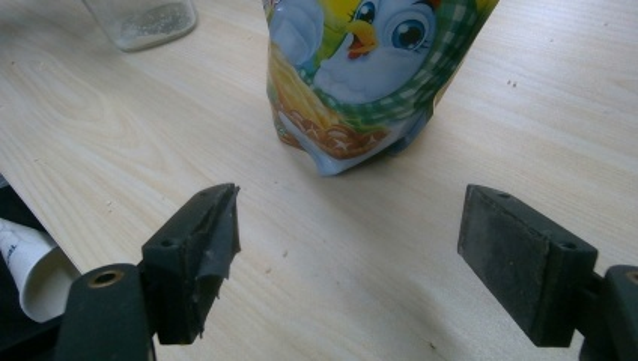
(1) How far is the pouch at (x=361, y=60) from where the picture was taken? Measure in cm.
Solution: approximately 10.6 centimeters
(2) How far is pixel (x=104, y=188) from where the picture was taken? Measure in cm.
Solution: approximately 17.8 centimeters
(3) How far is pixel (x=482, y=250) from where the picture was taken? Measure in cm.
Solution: approximately 8.7 centimeters
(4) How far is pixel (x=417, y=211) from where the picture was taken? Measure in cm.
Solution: approximately 14.2 centimeters
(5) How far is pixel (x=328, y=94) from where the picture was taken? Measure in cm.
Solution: approximately 12.2 centimeters
